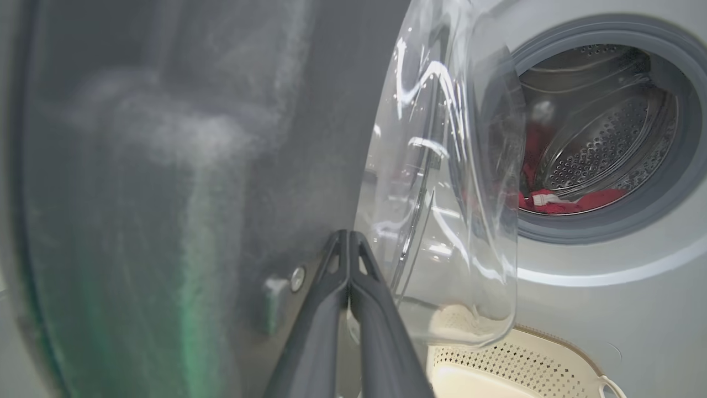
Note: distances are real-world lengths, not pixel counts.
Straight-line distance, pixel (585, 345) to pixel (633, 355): 7.3 cm.
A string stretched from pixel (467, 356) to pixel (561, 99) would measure 59.4 cm.
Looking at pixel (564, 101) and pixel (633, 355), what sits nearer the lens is pixel (633, 355).
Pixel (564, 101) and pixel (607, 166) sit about 17.3 cm from each other.
